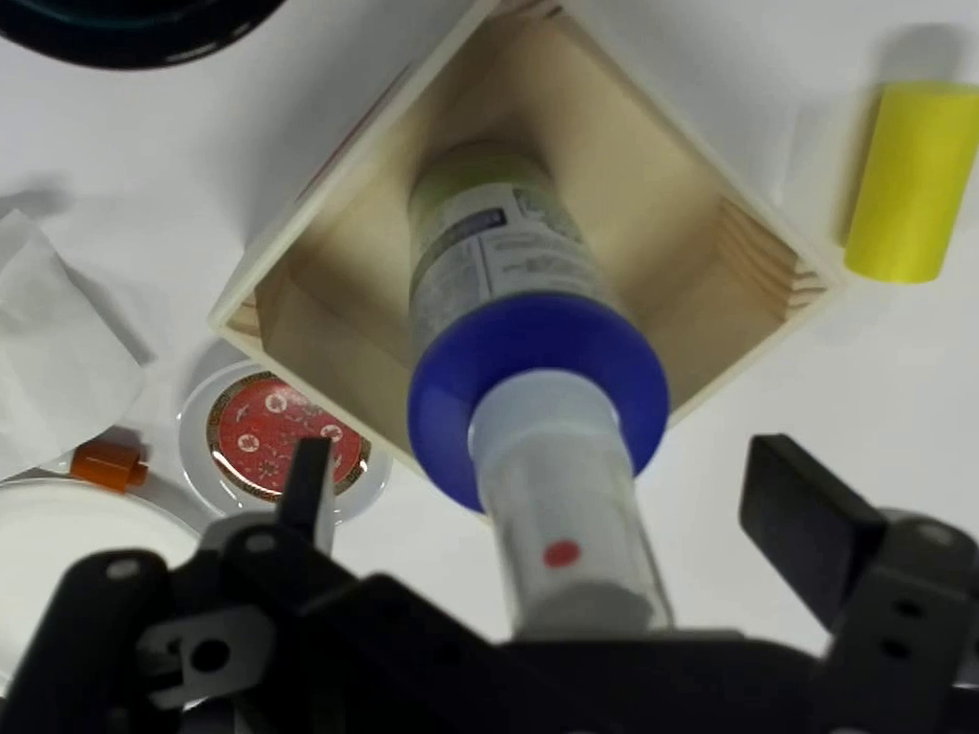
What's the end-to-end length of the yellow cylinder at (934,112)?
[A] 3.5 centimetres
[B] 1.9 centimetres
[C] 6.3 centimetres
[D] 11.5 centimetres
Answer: C
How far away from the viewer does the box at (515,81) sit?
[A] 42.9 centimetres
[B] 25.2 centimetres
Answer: B
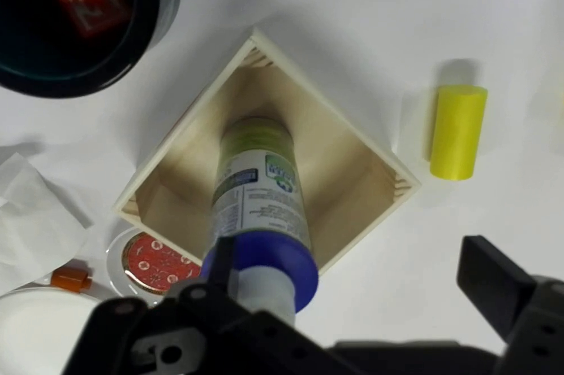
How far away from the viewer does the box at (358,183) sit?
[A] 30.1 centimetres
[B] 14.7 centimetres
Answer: A
